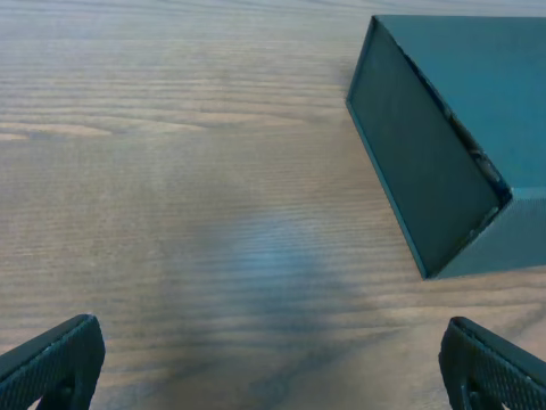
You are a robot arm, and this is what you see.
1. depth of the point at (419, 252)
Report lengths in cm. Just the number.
24.0
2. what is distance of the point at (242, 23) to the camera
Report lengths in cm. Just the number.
40.9
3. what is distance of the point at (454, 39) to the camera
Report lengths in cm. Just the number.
25.2
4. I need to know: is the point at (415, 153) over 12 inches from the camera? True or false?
False
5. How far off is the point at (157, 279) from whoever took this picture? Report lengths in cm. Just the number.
21.8
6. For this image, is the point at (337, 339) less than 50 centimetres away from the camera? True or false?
True
